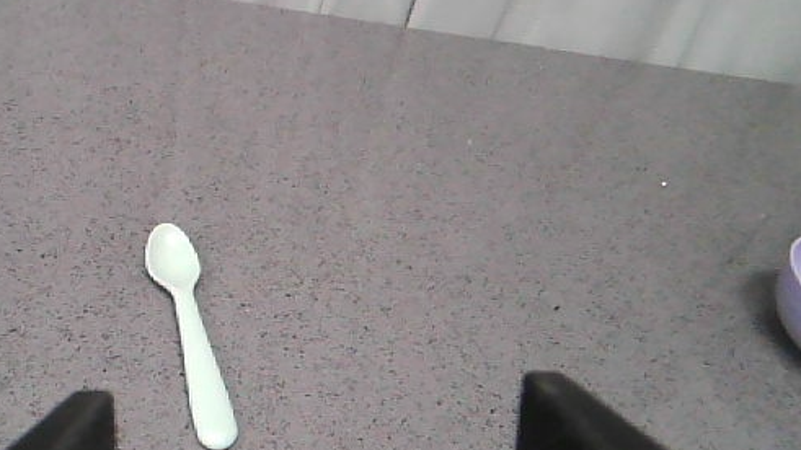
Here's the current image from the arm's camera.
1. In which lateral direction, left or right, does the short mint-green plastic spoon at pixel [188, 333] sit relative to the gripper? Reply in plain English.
Relative to the gripper, the short mint-green plastic spoon at pixel [188, 333] is on the left.
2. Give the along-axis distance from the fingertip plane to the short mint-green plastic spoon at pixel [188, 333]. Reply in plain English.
Projected onto the approach axis, the distance from the fingertips to the short mint-green plastic spoon at pixel [188, 333] comes to 30.7 centimetres.
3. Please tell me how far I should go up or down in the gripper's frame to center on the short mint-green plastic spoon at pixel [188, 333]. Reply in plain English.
The up/down move of the end effector in its own frame that lines it up with the short mint-green plastic spoon at pixel [188, 333] is 15.2 centimetres down.
